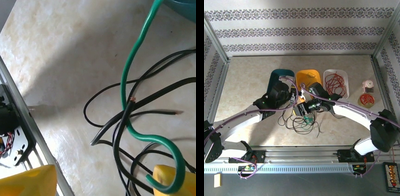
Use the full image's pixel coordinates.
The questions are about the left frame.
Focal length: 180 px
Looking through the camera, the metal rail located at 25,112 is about 38.0 cm away.
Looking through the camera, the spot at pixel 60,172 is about 30.1 cm away.
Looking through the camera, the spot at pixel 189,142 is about 18.7 cm away.
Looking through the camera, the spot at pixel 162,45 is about 22.4 cm away.
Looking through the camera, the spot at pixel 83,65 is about 30.0 cm away.
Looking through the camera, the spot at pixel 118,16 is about 27.3 cm away.
